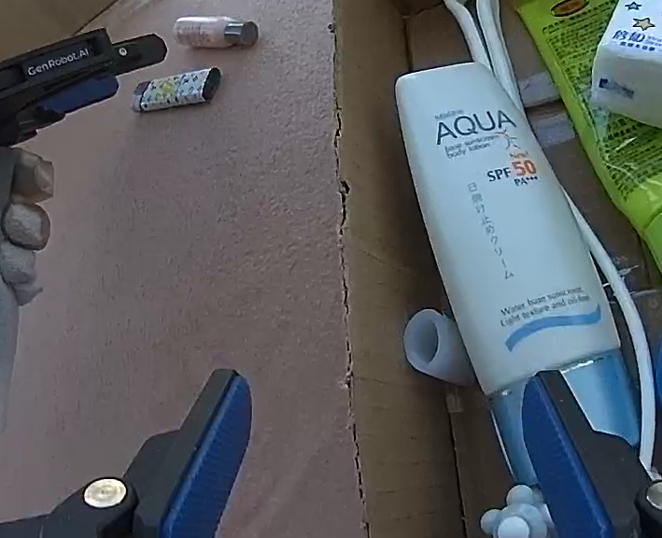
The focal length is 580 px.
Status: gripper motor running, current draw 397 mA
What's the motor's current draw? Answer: 397 mA
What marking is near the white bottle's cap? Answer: There is a wavy blue stripe near the cap.
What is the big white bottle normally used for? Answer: Protecting skin from the sun
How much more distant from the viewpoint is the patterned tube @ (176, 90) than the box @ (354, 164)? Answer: 17 centimeters
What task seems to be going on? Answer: Sorting items in a cardboard box
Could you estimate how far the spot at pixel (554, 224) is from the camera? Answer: 16 centimeters
